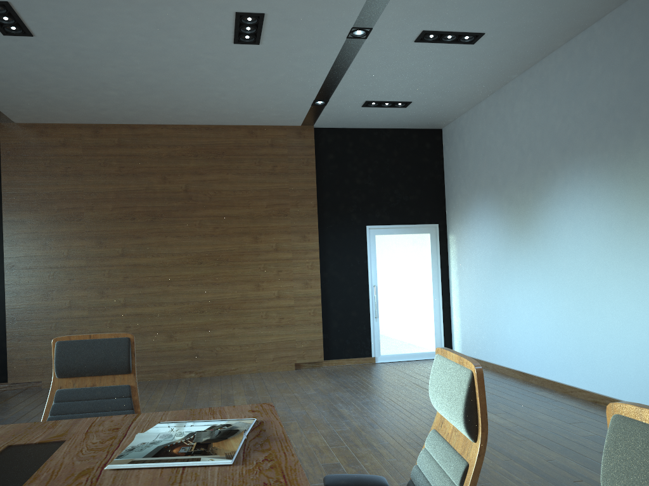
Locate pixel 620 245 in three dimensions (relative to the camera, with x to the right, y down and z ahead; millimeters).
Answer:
(2740, -219, 5192)

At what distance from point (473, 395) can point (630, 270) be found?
437cm

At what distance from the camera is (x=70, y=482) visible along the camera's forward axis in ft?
5.28

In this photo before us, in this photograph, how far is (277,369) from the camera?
839 centimetres

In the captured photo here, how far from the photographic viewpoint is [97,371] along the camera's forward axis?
9.18ft

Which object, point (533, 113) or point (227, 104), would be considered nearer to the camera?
point (533, 113)

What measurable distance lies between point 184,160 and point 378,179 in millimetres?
2984

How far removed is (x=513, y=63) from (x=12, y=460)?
6277mm

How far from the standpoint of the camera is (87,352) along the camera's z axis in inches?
110

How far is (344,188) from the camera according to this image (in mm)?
8781

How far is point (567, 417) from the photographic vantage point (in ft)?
16.7

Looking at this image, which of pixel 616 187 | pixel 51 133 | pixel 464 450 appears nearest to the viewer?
pixel 464 450

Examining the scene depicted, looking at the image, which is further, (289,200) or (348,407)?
(289,200)

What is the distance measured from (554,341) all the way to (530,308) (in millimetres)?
578

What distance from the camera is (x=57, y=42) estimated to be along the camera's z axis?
5.35 meters

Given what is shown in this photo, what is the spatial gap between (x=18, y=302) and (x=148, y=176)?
2503 millimetres

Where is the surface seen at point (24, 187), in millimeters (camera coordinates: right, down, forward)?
(-4183, -1135, 7825)

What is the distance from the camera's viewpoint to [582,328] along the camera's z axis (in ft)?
19.0

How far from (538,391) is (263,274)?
13.6 ft

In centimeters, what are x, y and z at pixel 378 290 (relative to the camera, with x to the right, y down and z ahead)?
(85, 35, 887)

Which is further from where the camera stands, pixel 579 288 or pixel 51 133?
pixel 51 133

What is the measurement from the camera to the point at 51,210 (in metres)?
7.88

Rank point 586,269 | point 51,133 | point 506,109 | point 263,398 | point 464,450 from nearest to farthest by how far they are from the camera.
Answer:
point 464,450, point 586,269, point 263,398, point 506,109, point 51,133
